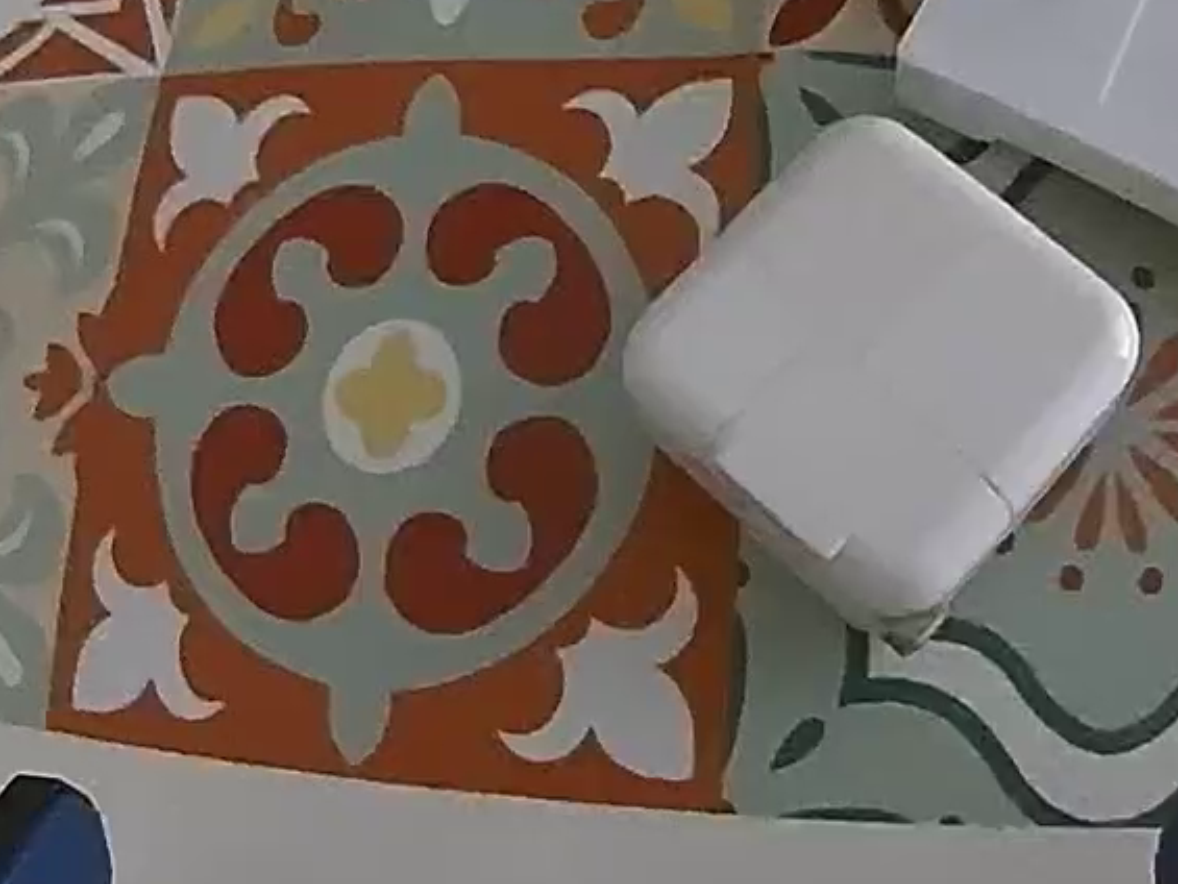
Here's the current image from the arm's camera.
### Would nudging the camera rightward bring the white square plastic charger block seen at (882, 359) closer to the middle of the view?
yes

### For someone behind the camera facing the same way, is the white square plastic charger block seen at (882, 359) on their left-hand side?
no

